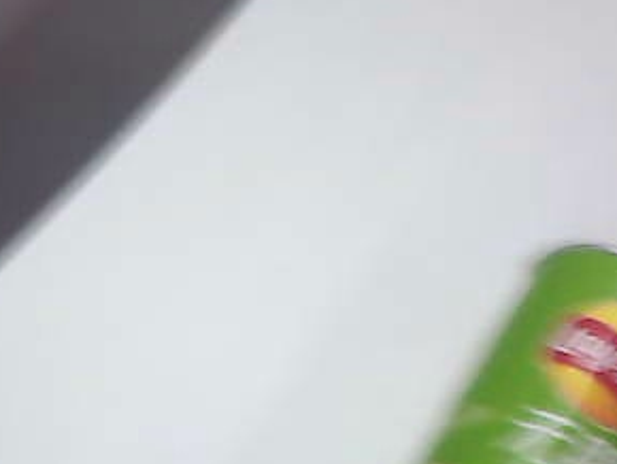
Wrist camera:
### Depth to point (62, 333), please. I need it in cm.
41.2 cm.

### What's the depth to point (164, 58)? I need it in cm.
109.1 cm.

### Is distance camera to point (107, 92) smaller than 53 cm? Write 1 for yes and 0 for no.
0

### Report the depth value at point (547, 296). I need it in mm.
345 mm.

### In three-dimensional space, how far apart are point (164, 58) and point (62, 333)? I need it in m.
0.722 m.

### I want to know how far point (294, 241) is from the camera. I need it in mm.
434 mm.

